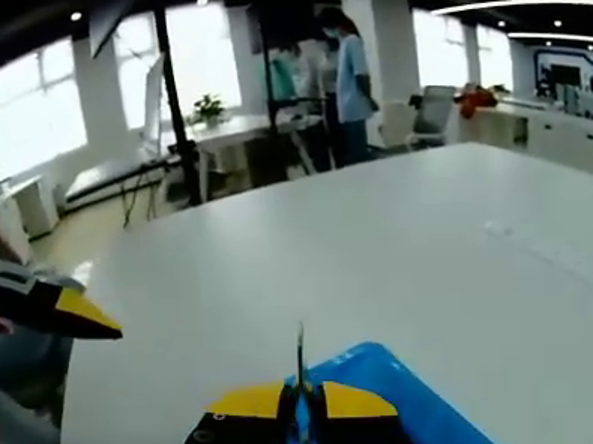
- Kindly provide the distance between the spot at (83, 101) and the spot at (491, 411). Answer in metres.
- 4.63 meters
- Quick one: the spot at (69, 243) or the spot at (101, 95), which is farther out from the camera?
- the spot at (101, 95)
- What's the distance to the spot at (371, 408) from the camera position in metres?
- 0.08 meters
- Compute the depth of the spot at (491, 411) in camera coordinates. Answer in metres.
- 0.17 meters
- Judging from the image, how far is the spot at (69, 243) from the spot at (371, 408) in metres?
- 3.58 meters
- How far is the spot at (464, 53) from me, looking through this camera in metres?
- 4.51 meters
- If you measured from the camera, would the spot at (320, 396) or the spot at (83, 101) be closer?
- the spot at (320, 396)
